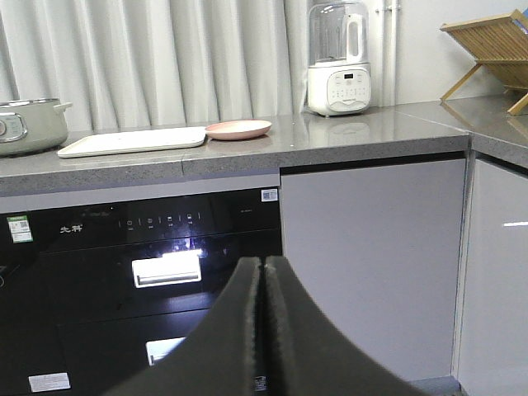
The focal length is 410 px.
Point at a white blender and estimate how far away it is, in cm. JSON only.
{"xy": [340, 88], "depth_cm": 134.1}
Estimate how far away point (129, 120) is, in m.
1.54
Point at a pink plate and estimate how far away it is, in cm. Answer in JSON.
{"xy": [226, 129], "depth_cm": 121.2}
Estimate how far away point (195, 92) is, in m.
1.53
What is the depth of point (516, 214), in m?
0.85
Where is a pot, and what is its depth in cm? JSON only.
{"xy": [31, 124], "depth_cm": 110.8}
